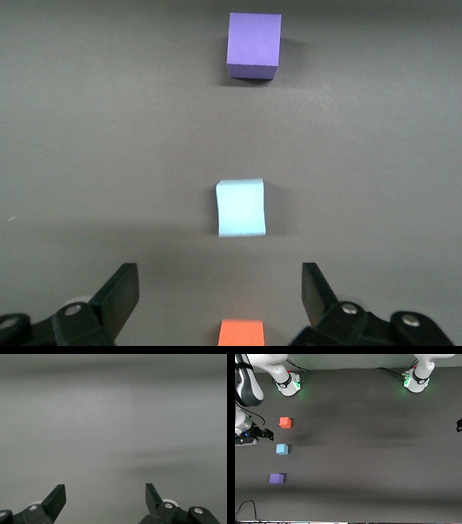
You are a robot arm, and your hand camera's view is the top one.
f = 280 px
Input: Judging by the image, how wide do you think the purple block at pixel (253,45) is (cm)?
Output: around 6.2 cm
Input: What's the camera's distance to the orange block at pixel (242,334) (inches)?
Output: around 15.1 in
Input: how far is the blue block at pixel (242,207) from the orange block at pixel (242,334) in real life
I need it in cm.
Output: around 18.3 cm
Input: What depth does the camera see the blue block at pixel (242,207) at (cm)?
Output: around 34.8 cm
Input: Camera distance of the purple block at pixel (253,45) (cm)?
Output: around 32.9 cm
